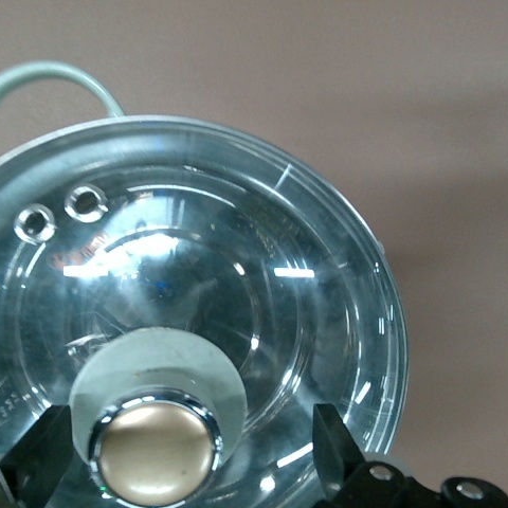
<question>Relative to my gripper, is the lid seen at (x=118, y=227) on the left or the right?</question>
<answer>left</answer>
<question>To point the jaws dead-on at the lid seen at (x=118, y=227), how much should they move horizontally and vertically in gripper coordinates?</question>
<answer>left 52 mm and up 74 mm</answer>
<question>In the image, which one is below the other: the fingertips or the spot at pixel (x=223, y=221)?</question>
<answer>the fingertips</answer>
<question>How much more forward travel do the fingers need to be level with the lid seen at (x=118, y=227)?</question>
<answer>94 mm</answer>
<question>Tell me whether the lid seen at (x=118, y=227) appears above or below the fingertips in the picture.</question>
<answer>above</answer>
